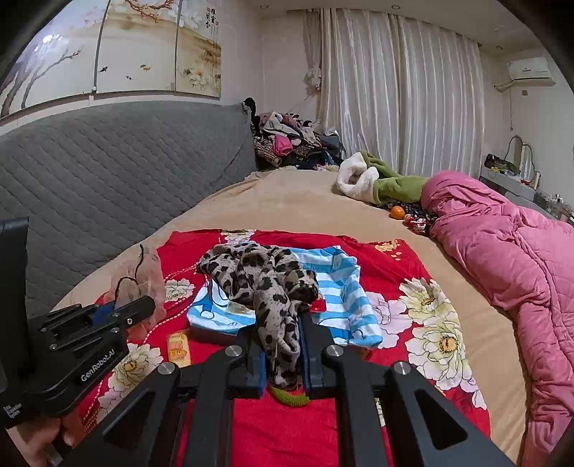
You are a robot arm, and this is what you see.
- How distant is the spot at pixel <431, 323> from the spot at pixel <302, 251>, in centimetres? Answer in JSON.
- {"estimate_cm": 33.4}
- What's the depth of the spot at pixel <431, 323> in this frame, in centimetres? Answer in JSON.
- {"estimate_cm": 35.4}
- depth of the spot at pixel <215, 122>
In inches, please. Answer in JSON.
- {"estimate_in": 47.8}
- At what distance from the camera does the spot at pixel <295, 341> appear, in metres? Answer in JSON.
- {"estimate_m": 0.080}
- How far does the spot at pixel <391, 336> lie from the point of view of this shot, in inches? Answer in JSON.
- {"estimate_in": 13.8}
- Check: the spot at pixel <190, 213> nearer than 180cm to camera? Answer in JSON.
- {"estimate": true}
